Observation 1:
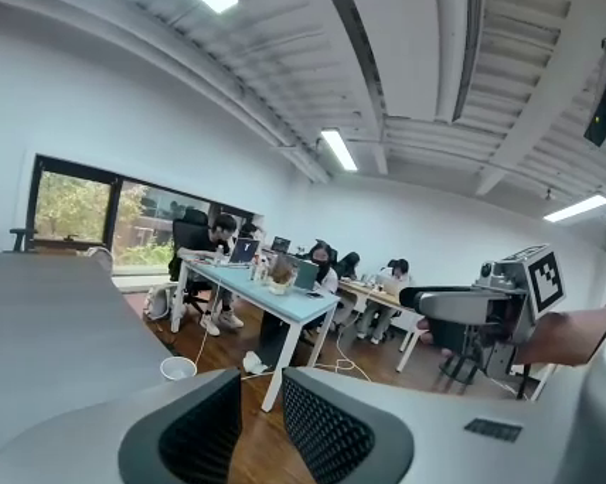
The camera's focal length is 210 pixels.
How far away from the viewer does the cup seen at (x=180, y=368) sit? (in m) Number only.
0.3
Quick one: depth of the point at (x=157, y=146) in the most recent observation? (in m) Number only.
1.9
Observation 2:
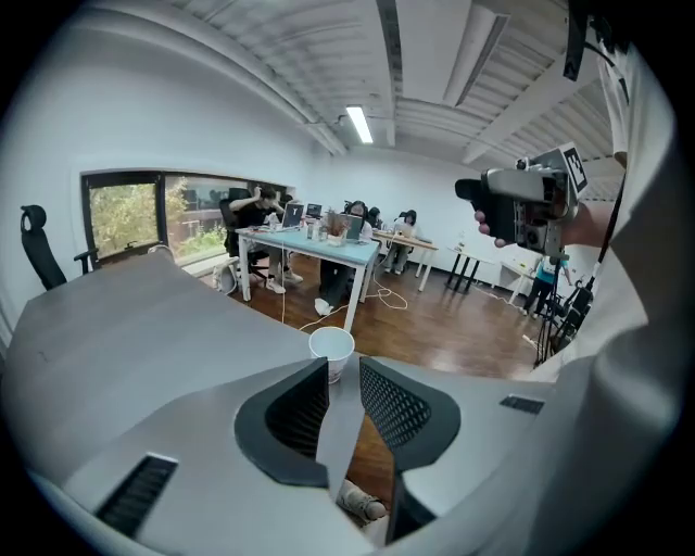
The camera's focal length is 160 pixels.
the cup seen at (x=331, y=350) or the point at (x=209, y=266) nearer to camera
cup seen at (x=331, y=350)
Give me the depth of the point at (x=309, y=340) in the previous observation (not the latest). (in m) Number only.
2.1
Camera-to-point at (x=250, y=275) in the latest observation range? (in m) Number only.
2.0
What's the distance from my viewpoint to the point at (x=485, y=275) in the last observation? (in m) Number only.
3.4
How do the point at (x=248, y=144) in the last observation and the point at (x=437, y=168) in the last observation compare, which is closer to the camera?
point at (x=248, y=144) in the last observation
